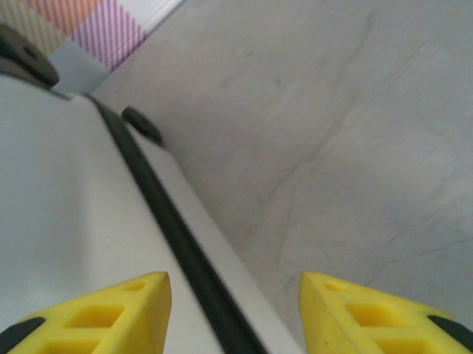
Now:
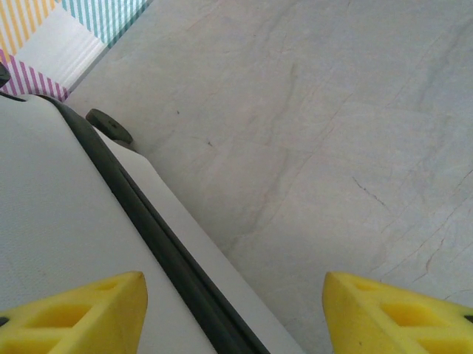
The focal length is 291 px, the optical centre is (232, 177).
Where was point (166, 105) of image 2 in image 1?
[240, 47]
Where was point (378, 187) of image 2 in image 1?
[445, 127]
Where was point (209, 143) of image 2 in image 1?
[278, 82]
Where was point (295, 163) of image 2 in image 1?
[362, 102]
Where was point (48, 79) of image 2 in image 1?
[133, 20]
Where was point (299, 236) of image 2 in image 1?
[358, 167]
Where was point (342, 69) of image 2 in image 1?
[422, 17]
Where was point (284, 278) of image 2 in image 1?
[338, 204]
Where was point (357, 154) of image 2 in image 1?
[427, 96]
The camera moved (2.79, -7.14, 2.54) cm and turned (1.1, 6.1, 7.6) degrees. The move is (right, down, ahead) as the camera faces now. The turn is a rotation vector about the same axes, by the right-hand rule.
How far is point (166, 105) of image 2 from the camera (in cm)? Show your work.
Same point in image 1: (240, 47)
Lens distortion: small
Corrected for the turn = (240, 47) rotated by (-1.1, -6.1, -7.6) degrees = (192, 55)
Shift in y = 55 - 105 = -50 px
Pixels from centre = 55 - 177 = -122 px
Depth = (focal length × move down - pixels from centre × move ahead) / shift = (291 × (-7.14) - (-122) × 2.54) / (-50) = (-2077.74 - (-309.88)) / (-50) = -1767.86 / (-50) = 35.4 cm
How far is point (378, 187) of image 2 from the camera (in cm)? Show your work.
Same point in image 1: (445, 127)
Lens distortion: small
Corrected for the turn = (445, 127) rotated by (-1.1, -6.1, -7.6) degrees = (393, 112)
Shift in y = 112 - 187 = -75 px
Pixels from centre = 112 - 177 = -65 px
Depth = (focal length × move down - pixels from centre × move ahead) / shift = (291 × (-7.14) - (-65) × 2.54) / (-75) = (-2077.74 - (-165.1)) / (-75) = -1912.64 / (-75) = 25.5 cm
